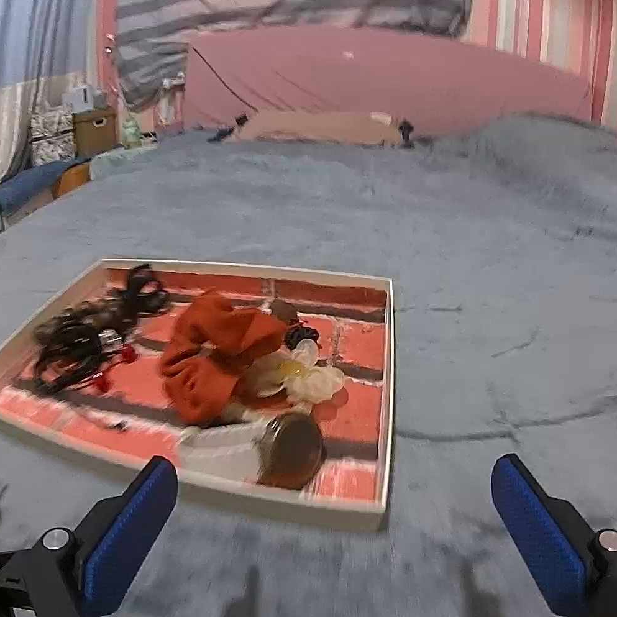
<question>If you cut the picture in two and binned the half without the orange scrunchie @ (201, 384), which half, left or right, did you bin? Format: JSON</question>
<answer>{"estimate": "right"}</answer>
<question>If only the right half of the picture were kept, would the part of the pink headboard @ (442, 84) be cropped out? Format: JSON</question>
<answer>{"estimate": "no"}</answer>
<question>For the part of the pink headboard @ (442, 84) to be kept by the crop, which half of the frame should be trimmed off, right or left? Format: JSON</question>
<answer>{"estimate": "left"}</answer>
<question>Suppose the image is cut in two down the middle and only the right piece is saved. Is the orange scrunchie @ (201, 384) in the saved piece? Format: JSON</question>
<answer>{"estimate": "no"}</answer>
